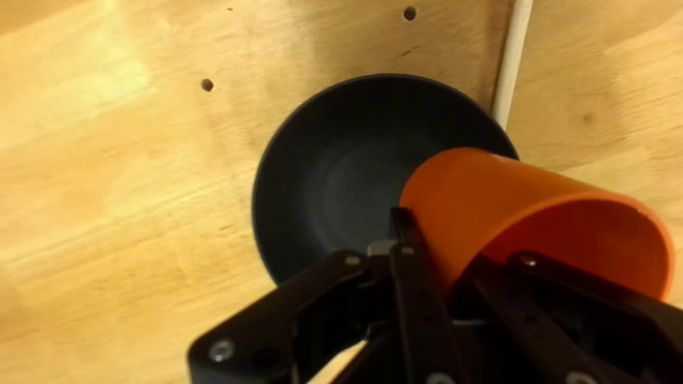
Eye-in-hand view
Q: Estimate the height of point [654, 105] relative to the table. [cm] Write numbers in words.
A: zero centimetres
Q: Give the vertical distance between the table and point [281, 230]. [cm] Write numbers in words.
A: five centimetres
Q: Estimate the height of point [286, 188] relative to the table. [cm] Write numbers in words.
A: four centimetres
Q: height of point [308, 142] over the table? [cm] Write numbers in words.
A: four centimetres
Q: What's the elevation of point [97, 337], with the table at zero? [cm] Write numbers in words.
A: zero centimetres
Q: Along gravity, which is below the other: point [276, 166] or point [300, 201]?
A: point [300, 201]
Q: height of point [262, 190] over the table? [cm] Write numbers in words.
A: six centimetres
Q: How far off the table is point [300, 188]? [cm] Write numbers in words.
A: three centimetres
